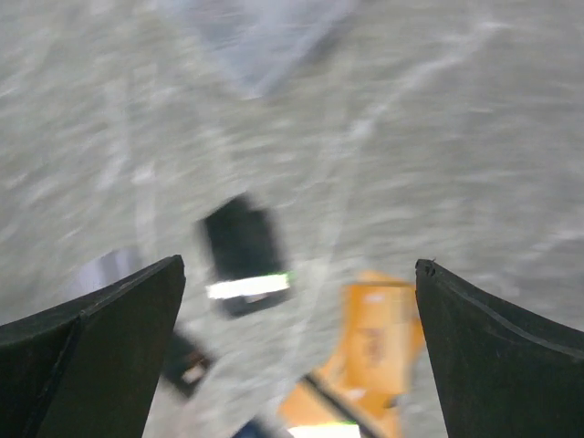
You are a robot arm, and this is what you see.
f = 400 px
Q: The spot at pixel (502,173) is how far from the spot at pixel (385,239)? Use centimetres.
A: 11 centimeters.
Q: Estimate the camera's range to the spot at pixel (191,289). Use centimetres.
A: 39 centimeters.
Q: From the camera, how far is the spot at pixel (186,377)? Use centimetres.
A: 38 centimeters.
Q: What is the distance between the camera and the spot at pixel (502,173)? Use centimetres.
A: 32 centimeters.
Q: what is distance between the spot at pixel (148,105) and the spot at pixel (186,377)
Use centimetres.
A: 28 centimeters.
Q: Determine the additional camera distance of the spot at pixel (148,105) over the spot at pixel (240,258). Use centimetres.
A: 6 centimeters.
